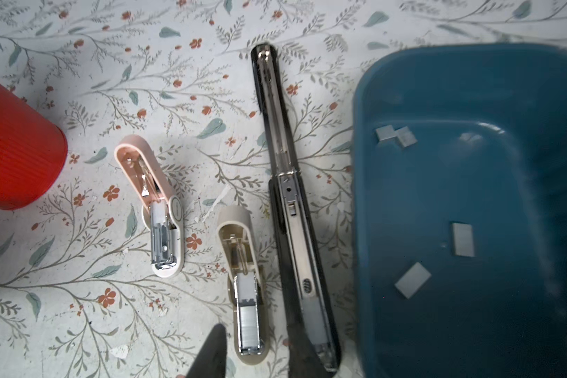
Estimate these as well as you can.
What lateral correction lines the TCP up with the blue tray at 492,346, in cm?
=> right by 16.4 centimetres
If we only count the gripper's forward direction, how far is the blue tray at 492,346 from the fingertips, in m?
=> about 0.040 metres
